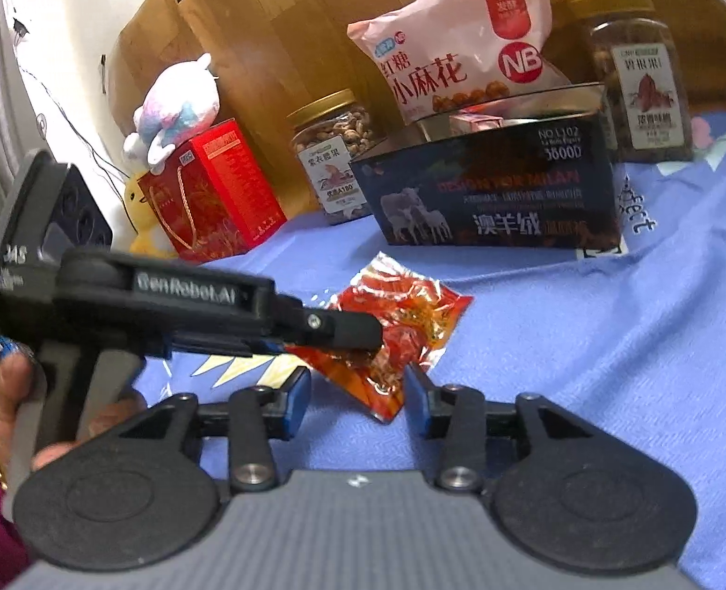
The scene depth at the spot at <419, 11> is 11 in.
The offset in depth of the spot at <441, 20> relative to the spot at <260, 321> is 6 in.
The range from the camera to the spot at <244, 154> is 19 in.
Between the spot at <248, 236> and the spot at <324, 324>, the one that lies farther from the camera is the spot at <248, 236>.
